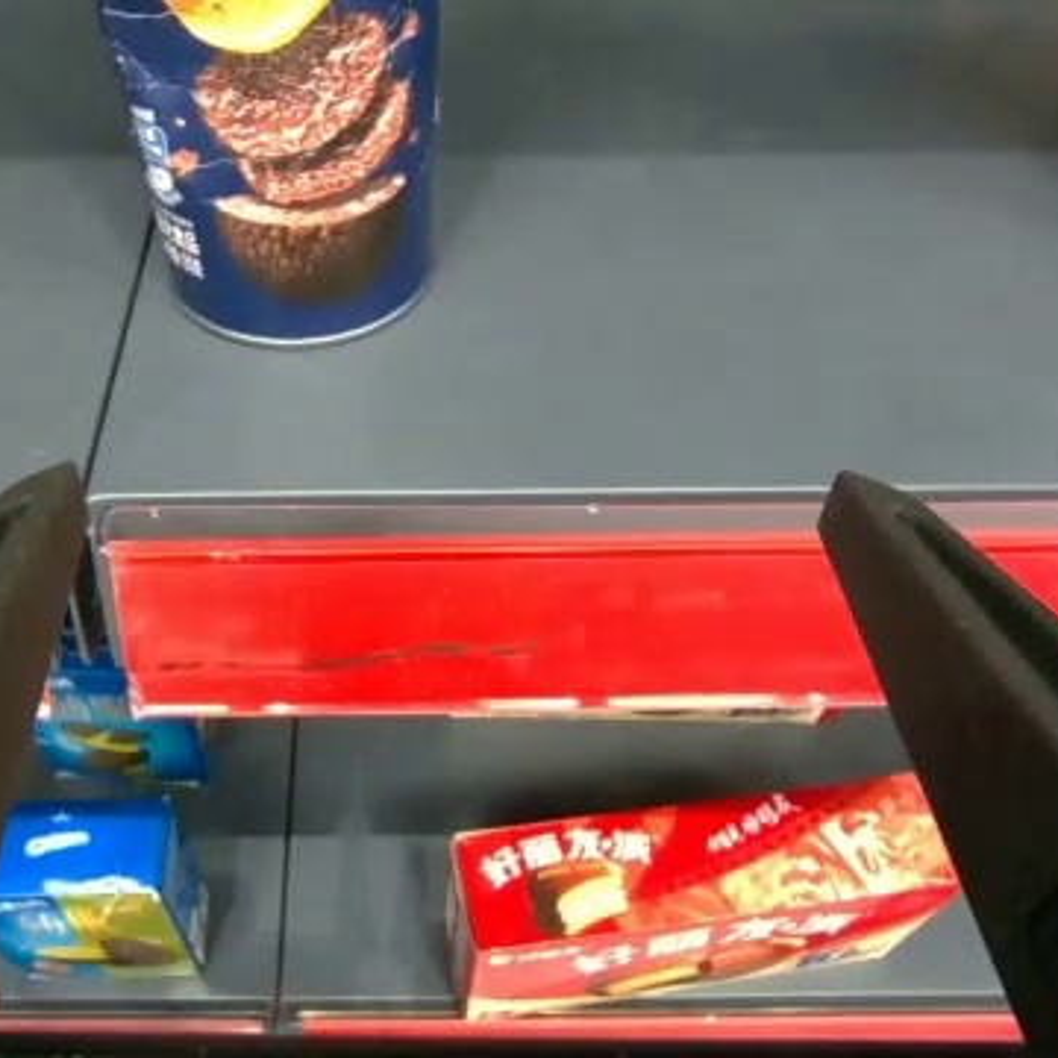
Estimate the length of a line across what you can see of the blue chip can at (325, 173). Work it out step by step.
Real size ≈ 6.4 cm
Edge pixels: (145, 173), (427, 173)
Size in pixels = 427 − 145 = 282 px
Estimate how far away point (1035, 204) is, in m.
0.271
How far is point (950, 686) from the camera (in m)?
0.095
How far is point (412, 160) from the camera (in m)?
0.220
